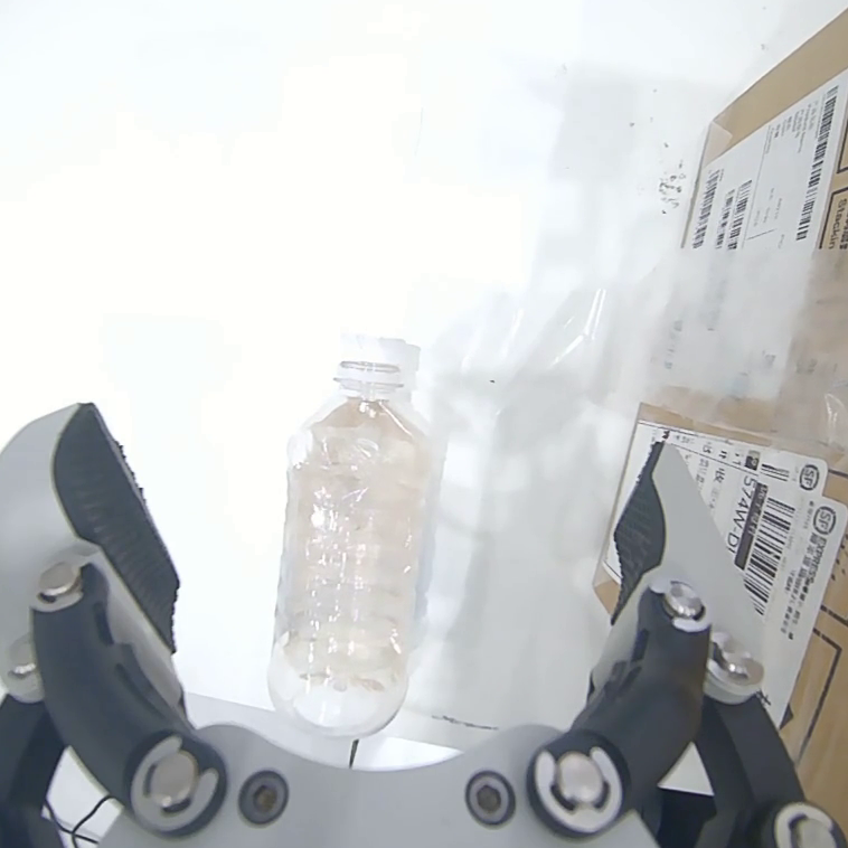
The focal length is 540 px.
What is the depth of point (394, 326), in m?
0.269
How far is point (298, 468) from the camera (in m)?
0.264
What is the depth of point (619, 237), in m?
0.255
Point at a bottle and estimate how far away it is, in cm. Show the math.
Pixel: (360, 467)
Edge pixels: (284, 530), (421, 543)
Size in pixels = √((421 − 284)² + (543 − 530)²) = 138 px
True size ≈ 6.9 cm
Distance = focal length × true size ÷ size in pixels = 540 × 6.9 ÷ 138 = 27.0 cm
